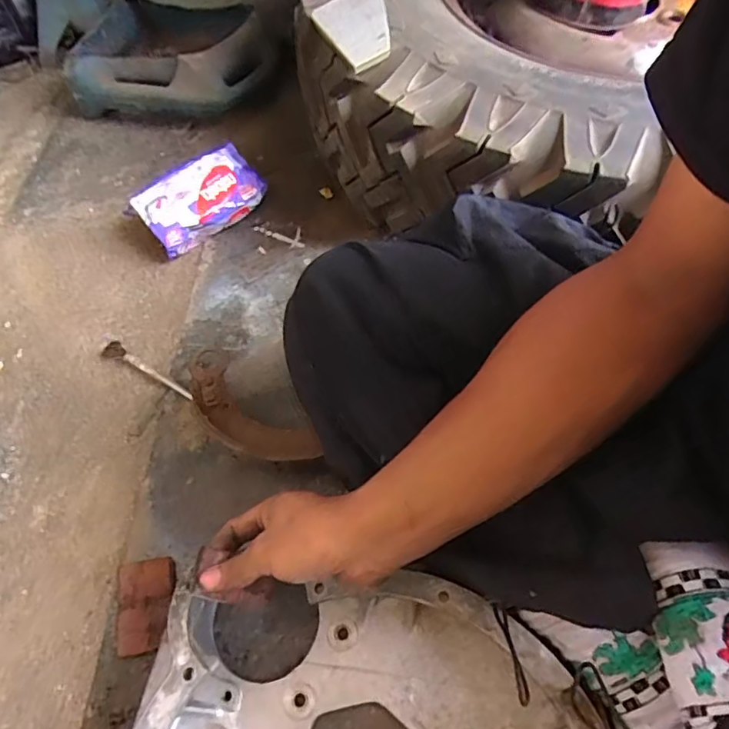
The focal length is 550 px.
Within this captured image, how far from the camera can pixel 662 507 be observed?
380 mm

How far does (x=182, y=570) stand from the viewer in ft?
1.67

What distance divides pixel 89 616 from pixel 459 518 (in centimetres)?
36.8

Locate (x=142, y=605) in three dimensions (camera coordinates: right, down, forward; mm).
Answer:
(-199, 217, 490)

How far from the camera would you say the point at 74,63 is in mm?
765

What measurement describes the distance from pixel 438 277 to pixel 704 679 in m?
0.31

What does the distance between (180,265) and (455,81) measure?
0.40m

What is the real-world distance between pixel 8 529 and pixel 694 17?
666 mm

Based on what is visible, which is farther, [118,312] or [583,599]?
[118,312]

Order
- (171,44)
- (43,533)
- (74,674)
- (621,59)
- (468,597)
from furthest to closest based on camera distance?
(171,44) → (621,59) → (43,533) → (74,674) → (468,597)

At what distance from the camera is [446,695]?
438mm

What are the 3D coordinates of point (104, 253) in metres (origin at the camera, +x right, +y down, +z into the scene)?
(-0.338, -0.145, 0.710)

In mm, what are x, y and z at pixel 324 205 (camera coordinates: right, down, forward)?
(-54, -215, 738)

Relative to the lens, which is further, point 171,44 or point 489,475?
point 171,44

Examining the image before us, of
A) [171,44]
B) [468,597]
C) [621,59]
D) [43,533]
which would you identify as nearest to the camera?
[468,597]

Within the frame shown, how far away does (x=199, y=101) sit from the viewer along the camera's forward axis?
786 millimetres

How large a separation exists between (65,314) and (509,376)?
1.847 ft

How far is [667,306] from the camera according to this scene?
0.32m

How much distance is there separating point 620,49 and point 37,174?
0.79m

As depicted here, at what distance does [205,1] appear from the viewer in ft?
3.15

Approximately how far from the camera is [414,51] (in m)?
0.54

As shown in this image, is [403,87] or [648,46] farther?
[648,46]

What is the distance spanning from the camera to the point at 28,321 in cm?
66.3
